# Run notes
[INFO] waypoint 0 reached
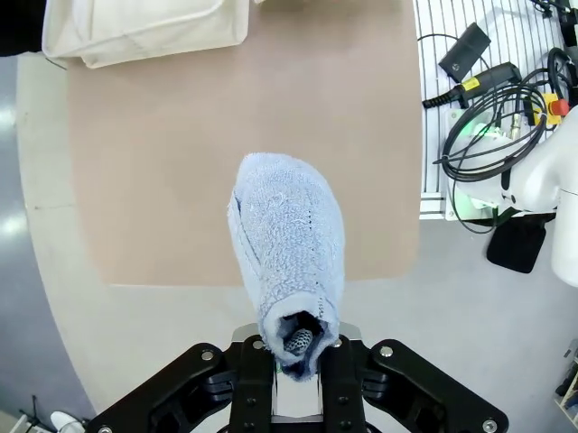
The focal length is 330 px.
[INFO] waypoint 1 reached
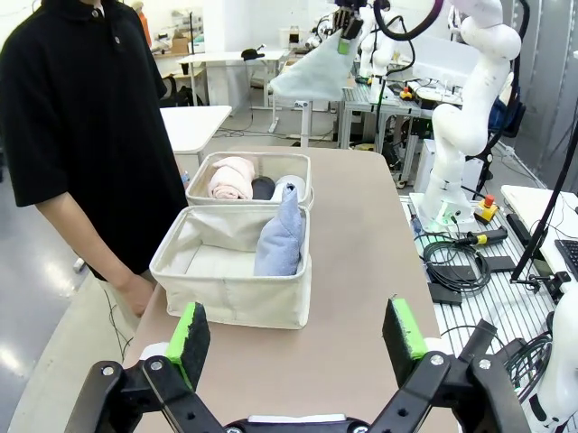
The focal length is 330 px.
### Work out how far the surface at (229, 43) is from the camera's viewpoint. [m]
3.50

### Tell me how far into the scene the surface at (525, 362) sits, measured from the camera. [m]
0.61

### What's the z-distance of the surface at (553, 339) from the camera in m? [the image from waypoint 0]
1.66

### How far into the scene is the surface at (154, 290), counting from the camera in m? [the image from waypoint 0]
1.51

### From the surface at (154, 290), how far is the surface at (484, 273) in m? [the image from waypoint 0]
1.70

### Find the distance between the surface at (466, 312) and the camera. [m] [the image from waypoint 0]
1.56

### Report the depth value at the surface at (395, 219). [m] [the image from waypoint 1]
0.87

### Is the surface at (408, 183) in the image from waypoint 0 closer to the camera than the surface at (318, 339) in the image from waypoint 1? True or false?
True.

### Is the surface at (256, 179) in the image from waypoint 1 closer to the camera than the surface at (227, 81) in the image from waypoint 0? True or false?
False.

